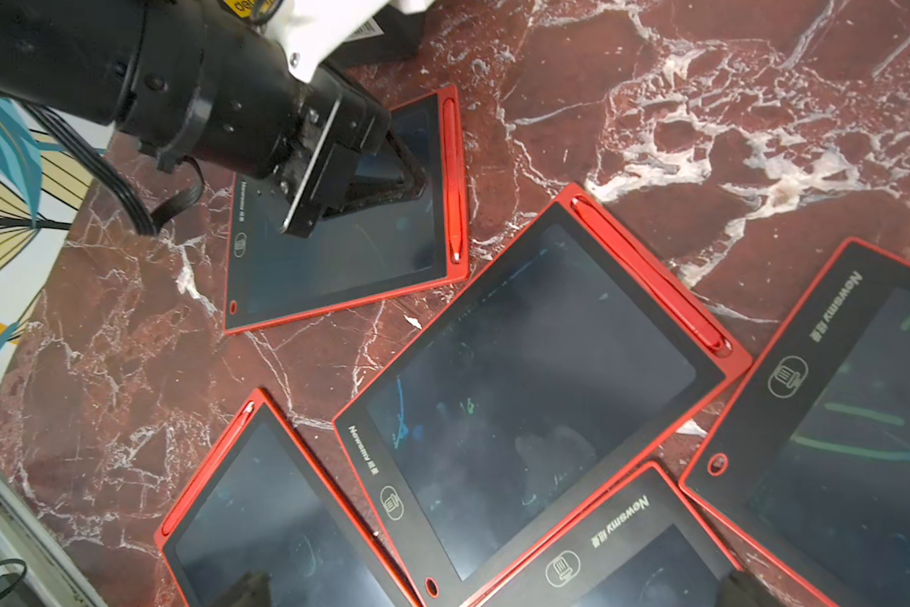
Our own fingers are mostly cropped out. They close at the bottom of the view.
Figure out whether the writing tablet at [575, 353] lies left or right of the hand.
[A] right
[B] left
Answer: A
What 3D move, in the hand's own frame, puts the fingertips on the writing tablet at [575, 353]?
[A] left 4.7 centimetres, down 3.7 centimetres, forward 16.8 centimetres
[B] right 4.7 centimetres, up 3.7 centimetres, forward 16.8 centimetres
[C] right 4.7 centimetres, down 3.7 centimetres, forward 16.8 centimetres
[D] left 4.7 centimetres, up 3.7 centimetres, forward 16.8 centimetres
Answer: C
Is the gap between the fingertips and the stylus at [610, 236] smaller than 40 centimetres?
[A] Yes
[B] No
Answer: A
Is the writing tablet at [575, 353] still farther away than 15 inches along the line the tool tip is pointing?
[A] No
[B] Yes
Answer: A
